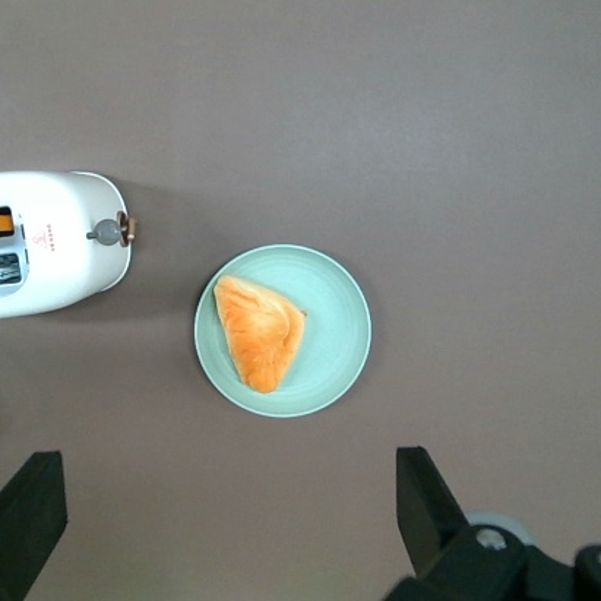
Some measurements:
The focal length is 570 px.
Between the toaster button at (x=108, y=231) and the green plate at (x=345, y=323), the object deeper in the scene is the green plate.
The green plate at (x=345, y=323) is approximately 20.4 centimetres in width.
